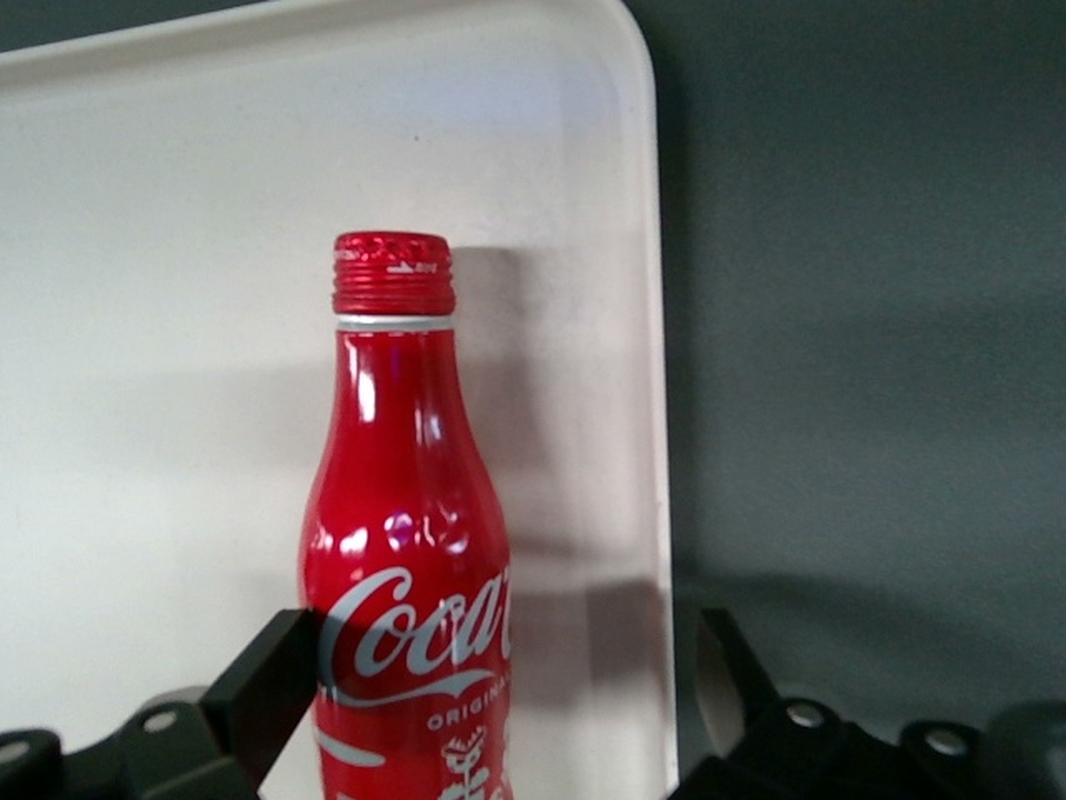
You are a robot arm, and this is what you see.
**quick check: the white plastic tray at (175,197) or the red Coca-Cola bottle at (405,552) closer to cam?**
the red Coca-Cola bottle

